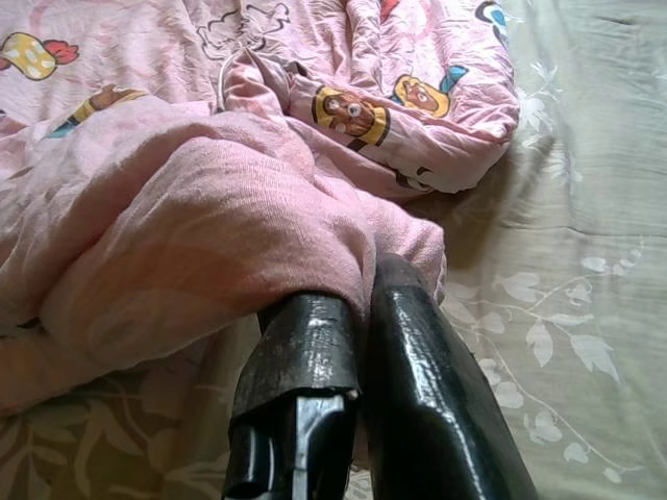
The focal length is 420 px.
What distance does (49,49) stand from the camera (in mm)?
507

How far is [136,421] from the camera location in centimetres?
28.4

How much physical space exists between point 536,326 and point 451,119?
244mm

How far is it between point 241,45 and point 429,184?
337 millimetres

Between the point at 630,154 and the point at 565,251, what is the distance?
0.184 metres

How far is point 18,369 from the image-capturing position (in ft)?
0.854

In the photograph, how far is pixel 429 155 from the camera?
355 mm

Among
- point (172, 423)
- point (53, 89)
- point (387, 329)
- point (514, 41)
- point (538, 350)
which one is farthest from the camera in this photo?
point (514, 41)

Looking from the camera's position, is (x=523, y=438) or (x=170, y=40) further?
(x=170, y=40)

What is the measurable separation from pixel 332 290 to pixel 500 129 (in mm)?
370

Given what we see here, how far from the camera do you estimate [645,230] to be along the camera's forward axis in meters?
0.409

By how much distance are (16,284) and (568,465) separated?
0.338 meters

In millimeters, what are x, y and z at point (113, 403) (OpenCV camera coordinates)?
(-152, 111, 290)

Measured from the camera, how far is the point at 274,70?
0.361 m

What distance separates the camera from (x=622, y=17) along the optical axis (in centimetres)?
64.2

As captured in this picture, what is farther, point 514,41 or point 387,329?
point 514,41

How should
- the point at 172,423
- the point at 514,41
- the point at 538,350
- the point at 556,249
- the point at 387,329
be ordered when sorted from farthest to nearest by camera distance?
1. the point at 514,41
2. the point at 556,249
3. the point at 538,350
4. the point at 172,423
5. the point at 387,329

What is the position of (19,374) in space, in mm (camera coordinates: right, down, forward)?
(-195, 81, 260)

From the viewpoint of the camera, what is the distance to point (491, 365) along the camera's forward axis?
32.3 cm

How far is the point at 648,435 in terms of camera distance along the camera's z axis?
0.294 m

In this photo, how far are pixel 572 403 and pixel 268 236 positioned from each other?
32.6cm

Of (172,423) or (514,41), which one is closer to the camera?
(172,423)

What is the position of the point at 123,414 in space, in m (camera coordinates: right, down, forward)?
(-0.143, 0.117, 0.286)
